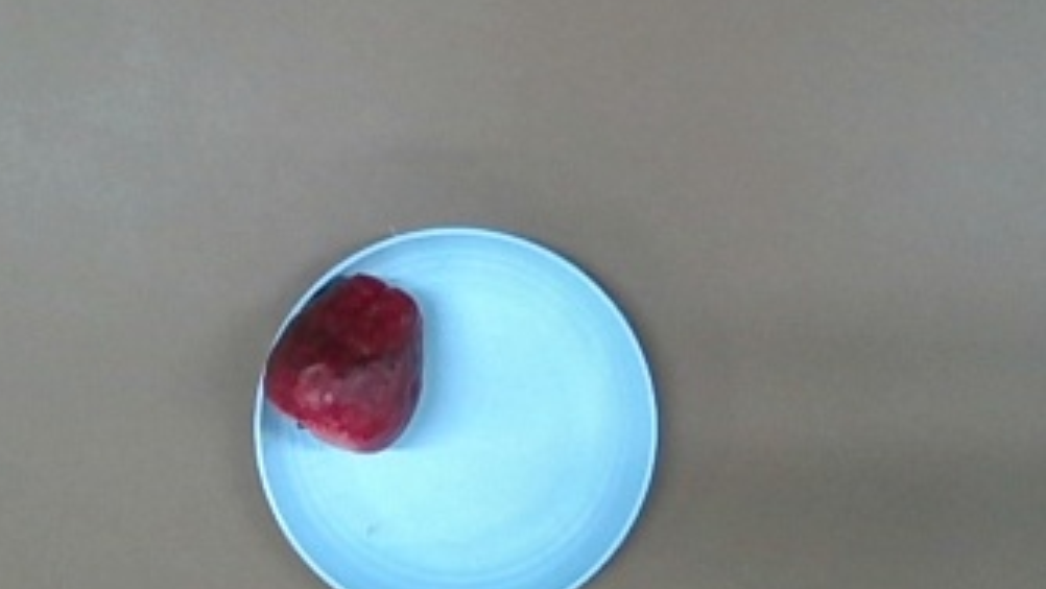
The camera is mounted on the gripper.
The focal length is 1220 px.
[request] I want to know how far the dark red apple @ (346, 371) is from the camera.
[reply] 54.2 cm
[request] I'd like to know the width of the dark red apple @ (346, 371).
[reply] 6.8 cm
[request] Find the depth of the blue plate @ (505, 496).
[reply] 62.0 cm
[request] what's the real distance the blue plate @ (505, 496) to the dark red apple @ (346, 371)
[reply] 12.9 cm
